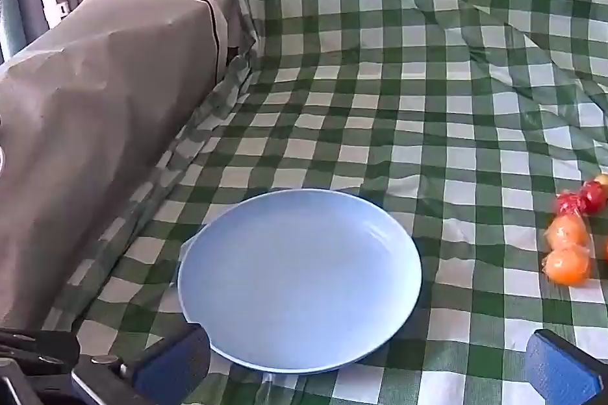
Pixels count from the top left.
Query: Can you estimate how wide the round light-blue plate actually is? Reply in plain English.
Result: From the image, the width of the round light-blue plate is estimated at 195 millimetres.
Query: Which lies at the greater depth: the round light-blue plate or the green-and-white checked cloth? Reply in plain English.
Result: Between the round light-blue plate and the green-and-white checked cloth, the greater distance from the camera belongs to the green-and-white checked cloth.
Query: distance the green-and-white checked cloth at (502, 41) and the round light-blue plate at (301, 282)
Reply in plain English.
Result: Straight-line distance, the green-and-white checked cloth to the round light-blue plate: 426 millimetres.
